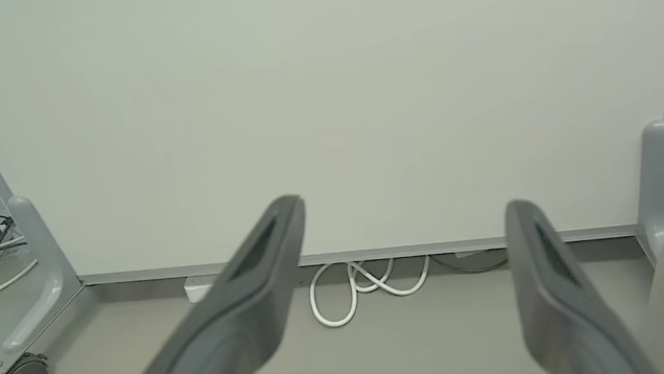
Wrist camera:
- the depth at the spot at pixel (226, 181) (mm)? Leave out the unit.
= 782
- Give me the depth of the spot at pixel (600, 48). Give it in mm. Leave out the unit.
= 569
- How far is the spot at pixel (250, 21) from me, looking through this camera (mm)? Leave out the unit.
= 649
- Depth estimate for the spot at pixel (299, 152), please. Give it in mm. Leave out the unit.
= 731
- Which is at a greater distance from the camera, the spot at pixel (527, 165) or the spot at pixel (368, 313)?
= spot at pixel (368, 313)
